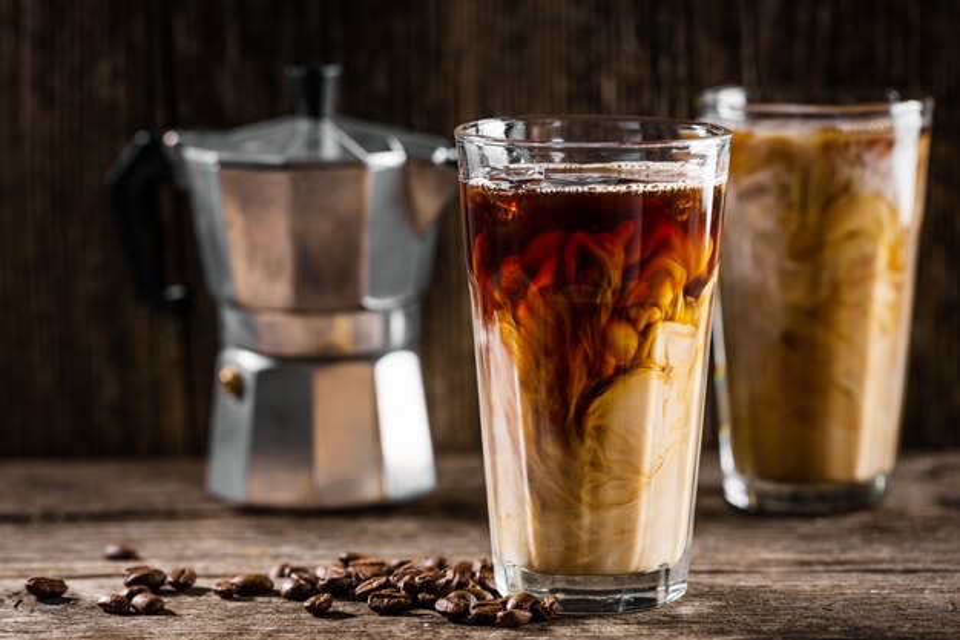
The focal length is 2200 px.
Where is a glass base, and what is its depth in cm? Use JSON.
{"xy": [598, 588], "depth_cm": 69.1}
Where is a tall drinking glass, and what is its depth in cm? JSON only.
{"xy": [594, 347], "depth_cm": 67.5}
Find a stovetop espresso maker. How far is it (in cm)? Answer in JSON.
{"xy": [304, 293], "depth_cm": 80.0}
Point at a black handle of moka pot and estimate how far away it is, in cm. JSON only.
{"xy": [144, 217], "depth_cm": 84.1}
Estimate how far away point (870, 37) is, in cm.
88.1
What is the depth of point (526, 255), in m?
0.675
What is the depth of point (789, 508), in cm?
80.4
